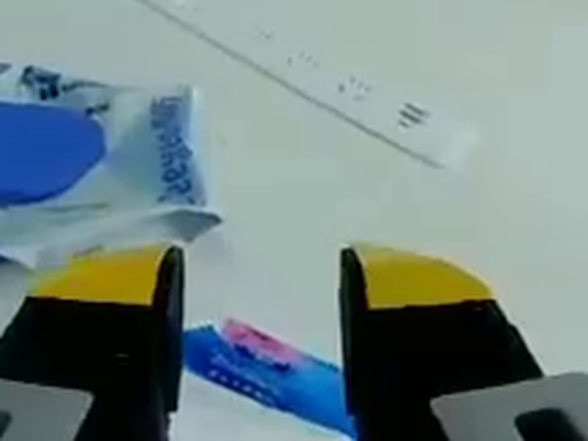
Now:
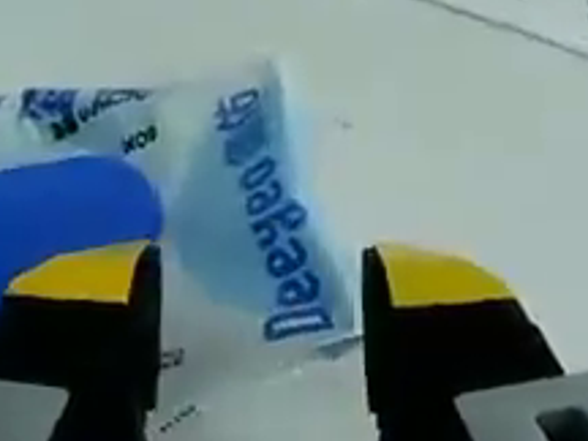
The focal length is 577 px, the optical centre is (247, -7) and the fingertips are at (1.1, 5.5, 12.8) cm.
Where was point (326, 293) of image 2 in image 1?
[195, 192]
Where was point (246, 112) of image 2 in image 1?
[169, 109]
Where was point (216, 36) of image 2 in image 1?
[151, 71]
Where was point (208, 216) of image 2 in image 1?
[133, 153]
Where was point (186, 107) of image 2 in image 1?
[131, 99]
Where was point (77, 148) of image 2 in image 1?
[54, 103]
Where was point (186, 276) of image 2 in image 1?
[110, 178]
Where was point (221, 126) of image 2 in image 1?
[152, 112]
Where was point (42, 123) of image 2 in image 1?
[34, 88]
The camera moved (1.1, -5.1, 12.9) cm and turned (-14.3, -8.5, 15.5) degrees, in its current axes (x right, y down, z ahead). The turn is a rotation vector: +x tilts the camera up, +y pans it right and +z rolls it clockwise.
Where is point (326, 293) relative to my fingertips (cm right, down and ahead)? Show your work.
Same point in image 1: (195, 192)
Lens distortion: large, but it mostly cancels out here
Without the rotation = (195, 192) rotated by (14.3, 8.5, -15.5) degrees = (314, 37)
Parallax in y = 37 - 293 = -256 px
Pixels from centre = 37 - (-7) = 44 px
Depth = (focal length * move down - pixels from centre * move ahead) / parallax = (577 * (-5.1) - 44 * 12.9) / (-256) = (-2942.7 - 567.6) / (-256) = -3510.3 / (-256) = 13.7 cm
Right of the camera ~ 2.1 cm
Down from the camera ~ 8.0 cm
From the fingertips = (right, down, depth) - fingertips = (2.1, 8.0, 13.7) - (1.1, 5.5, 12.8) = (1.0, 2.5, 0.9) cm
Between the fingers? no
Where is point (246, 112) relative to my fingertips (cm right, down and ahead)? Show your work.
Same point in image 1: (169, 109)
Lens distortion: small
Without the rotation = (169, 109) rotated by (14.3, 8.5, -15.5) degrees = (269, -31)
Parallax in y = -31 - 112 = -143 px
Pixels from centre = -31 - (-7) = -24 px
Depth = (focal length * move down - pixels from centre * move ahead) / parallax = (577 * (-5.1) - (-24) * 12.9) / (-143) = (-2942.7 - (-309.6)) / (-143) = -2633.1 / (-143) = 18.4 cm
Right of the camera = (x - centre x) * depth / focal length = (246 - 247) * 18.4 / 577 = 0.0 cm
Down from the camera = (y - centre y) * depth / focal length = (112 - (-7)) * 18.4 / 577 = 3.8 cm
From the fingertips = (right, down, depth) - fingertips = (0.0, 3.8, 18.4) - (1.1, 5.5, 12.8) = (-1.1, -1.7, 5.6) cm
Between the fingers? no
